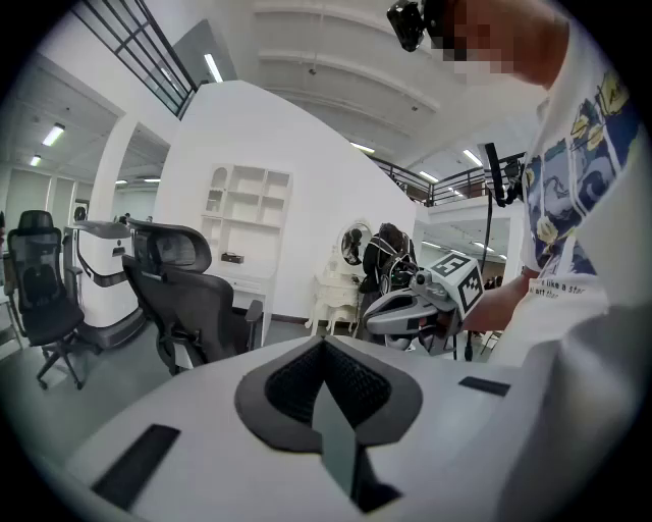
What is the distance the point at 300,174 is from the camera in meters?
1.788

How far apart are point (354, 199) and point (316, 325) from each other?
1.740 meters

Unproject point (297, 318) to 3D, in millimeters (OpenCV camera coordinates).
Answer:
(-351, 806, 2038)

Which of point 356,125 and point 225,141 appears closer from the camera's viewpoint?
point 225,141

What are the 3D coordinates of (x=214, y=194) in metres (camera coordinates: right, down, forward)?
(-1.262, -0.771, 1.484)

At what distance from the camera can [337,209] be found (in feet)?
6.297

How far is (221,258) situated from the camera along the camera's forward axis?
165.3 centimetres

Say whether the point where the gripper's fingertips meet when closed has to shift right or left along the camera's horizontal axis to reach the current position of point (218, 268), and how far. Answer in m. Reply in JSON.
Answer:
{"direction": "left", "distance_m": 1.024}

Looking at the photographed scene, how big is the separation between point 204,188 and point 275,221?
1.127 metres

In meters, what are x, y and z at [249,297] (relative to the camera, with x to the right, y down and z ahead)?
(-1.002, 0.496, 1.929)

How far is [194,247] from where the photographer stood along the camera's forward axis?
40.4cm

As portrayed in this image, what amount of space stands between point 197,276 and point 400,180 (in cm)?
441.2

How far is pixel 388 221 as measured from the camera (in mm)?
2052

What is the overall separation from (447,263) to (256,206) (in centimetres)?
198.6

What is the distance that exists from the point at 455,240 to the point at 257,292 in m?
5.679

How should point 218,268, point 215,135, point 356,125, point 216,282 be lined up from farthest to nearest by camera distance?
point 356,125 → point 215,135 → point 218,268 → point 216,282

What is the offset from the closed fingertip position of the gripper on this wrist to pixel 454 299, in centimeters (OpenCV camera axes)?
(17.0, -0.1, 5.7)

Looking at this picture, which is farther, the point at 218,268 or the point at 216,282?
the point at 218,268

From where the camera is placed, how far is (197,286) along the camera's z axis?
419 mm

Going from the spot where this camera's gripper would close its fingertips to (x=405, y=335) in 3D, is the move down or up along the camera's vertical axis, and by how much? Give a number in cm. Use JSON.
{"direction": "down", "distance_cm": 5.9}

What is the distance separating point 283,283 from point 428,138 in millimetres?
5847

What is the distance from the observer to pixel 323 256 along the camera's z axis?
1.976 meters

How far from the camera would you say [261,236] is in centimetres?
183.0

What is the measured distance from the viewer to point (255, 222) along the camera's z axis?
171.9cm

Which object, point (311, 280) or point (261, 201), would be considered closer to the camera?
point (261, 201)

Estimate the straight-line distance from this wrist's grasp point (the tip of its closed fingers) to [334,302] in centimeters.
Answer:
155.1

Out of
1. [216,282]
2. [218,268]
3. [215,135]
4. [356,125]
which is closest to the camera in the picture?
[216,282]
